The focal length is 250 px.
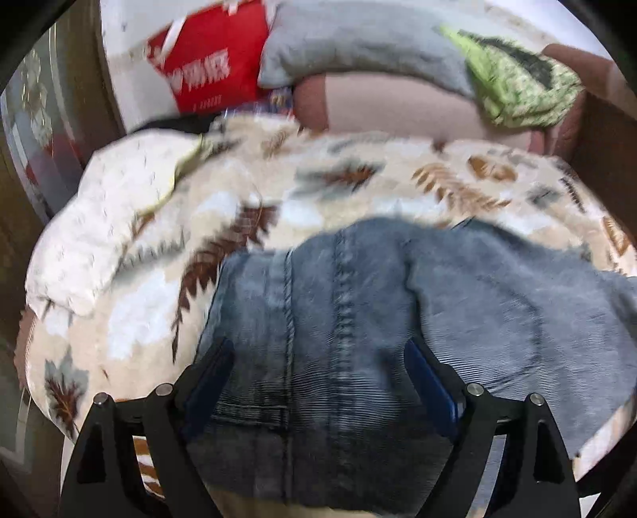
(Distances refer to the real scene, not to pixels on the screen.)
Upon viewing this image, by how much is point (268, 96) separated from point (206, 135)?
20.2cm

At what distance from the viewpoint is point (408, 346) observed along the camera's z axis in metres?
0.100

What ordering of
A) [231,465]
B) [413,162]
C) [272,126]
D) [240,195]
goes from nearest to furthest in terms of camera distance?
[231,465] → [240,195] → [413,162] → [272,126]

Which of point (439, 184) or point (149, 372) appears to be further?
point (439, 184)

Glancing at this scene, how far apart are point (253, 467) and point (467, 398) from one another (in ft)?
0.314

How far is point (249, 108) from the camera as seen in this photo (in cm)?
53.8

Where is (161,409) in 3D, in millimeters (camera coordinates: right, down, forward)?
(-48, 42, 56)

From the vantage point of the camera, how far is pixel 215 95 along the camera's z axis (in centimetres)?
48.1

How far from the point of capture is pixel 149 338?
0.548ft

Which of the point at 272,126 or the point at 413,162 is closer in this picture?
the point at 413,162

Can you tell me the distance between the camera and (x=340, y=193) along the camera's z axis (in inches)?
11.84

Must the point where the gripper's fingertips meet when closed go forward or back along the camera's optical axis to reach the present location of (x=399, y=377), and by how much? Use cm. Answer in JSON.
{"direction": "back", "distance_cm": 2.0}

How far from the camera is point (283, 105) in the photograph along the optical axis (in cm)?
53.3

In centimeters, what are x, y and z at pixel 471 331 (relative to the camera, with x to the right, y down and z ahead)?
(9.9, 3.7, 13.3)

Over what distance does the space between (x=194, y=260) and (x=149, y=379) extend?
0.359 feet

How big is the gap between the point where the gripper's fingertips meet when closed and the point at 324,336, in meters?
0.005

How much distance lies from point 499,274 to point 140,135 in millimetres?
699

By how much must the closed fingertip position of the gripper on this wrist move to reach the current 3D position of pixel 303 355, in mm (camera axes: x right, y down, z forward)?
(-7, 11, 0)

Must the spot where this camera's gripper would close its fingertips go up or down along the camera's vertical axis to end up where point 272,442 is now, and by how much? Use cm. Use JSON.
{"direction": "down", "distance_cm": 4.6}

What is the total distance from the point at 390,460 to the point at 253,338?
0.104 m

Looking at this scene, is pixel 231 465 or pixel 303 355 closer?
pixel 231 465

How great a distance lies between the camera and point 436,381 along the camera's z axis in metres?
0.074

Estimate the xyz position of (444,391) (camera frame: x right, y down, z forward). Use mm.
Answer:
(43, 40, 68)

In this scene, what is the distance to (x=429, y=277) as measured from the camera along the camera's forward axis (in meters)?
0.148

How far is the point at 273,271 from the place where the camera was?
16.5 cm

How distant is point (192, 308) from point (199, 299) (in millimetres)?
10

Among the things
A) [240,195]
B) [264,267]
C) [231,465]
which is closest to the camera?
[231,465]
